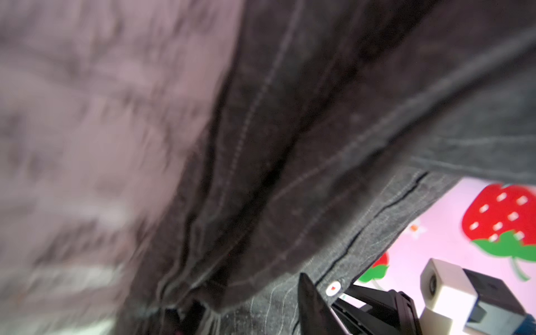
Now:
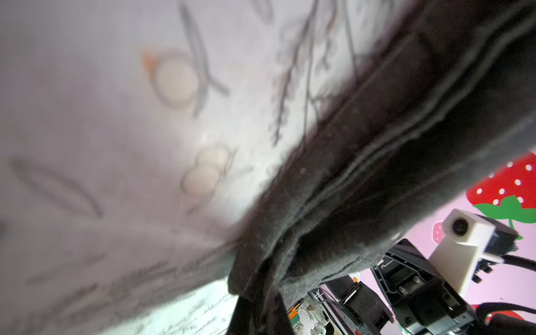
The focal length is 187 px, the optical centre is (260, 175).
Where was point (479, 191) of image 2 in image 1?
[474, 225]
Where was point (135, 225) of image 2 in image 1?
out of view
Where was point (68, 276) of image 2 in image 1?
out of view
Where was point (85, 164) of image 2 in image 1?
out of view
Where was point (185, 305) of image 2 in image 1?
out of view
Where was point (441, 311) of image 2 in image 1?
out of view
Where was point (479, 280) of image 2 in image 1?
out of view
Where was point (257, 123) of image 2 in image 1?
out of view
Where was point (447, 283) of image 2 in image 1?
out of view
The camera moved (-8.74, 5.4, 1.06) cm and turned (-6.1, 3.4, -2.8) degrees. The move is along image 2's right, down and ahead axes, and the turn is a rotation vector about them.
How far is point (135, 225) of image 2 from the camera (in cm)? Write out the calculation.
Match in image 1: out of view, so can't triangulate
Depth by eye ≈ 3.9 cm
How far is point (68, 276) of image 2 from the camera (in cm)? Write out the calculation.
Match in image 1: out of view, so can't triangulate
Depth by eye ≈ 3.7 cm
